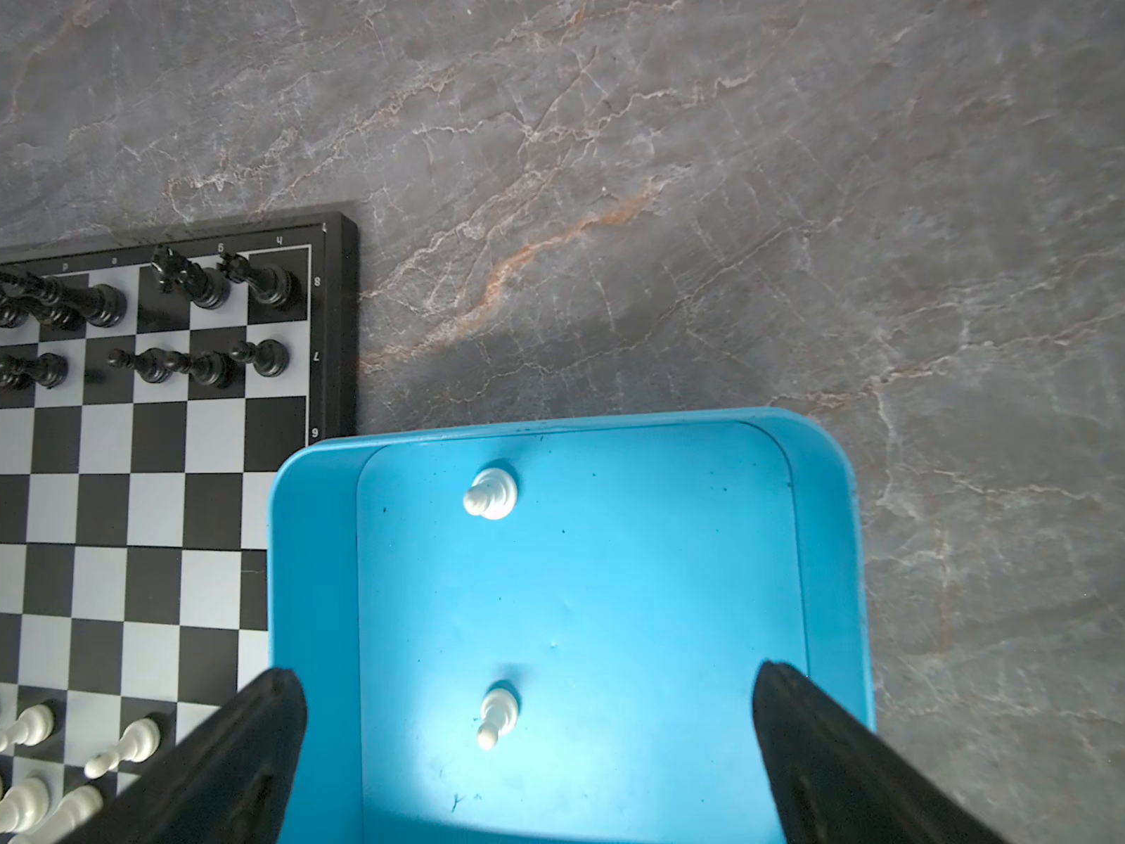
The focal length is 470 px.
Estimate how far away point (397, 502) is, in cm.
21.2
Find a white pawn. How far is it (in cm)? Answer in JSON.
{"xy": [498, 716], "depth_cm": 18.6}
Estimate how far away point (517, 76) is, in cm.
21.6
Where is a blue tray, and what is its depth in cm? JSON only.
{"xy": [830, 556], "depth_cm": 14.6}
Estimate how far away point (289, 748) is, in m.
0.09
